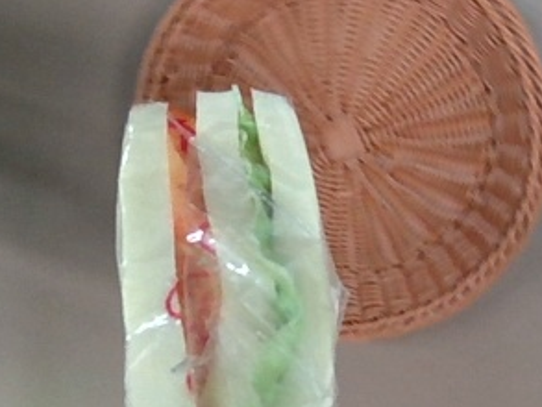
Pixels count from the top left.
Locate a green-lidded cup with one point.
I can't find the green-lidded cup in this picture.
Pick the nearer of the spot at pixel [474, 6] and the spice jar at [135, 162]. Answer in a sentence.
I can't find the spice jar in this picture.
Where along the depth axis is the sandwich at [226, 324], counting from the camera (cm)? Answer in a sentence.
The camera sees the sandwich at [226, 324] at a depth of 13.8 centimeters.
